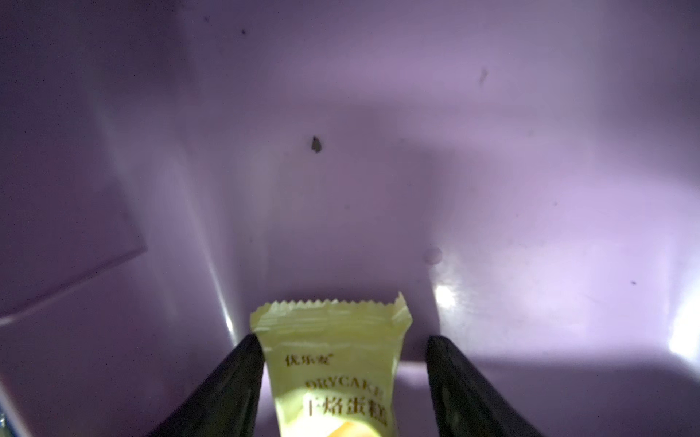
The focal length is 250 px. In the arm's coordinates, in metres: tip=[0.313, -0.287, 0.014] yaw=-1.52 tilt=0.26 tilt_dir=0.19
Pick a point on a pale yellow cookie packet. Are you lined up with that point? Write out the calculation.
Pale yellow cookie packet: at (333, 363)
Where the gripper would land: (346, 352)
Offset right in the picture ≈ -0.004 m
Offset up in the picture ≈ 0.005 m, after correcting for the viewing angle (in raw pixels, the point is below the landing spot)
Picture right, in the arm's axes = (cos(yaw), sin(yaw)) = (cos(-1.52), sin(-1.52)) = (0.051, -0.999)
Picture up, in the arm's axes = (-sin(yaw), cos(yaw)) = (0.999, 0.051)
Move = offset right * picture right + offset up * picture up = -0.004 * (0.051, -0.999) + 0.005 * (0.999, 0.051) = (0.005, 0.004) m
Goal = tip + move = (0.313, -0.287) + (0.005, 0.004) = (0.318, -0.283) m
Length of the move = sqrt(0.005^2 + 0.004^2) = 0.006 m
Lined up (within 0.02 m)? 0.006 < 0.02, so yes
